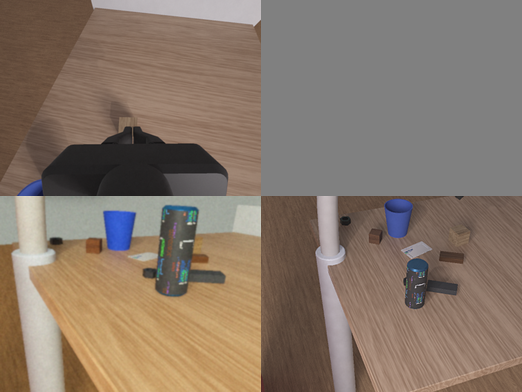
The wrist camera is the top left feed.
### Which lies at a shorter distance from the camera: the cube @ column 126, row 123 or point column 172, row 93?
cube @ column 126, row 123

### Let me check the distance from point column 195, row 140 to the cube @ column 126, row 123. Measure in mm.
199

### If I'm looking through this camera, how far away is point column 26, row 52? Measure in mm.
1514

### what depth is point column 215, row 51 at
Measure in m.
0.454

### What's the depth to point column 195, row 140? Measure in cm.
31.6

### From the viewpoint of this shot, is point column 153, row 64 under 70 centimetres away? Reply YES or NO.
YES

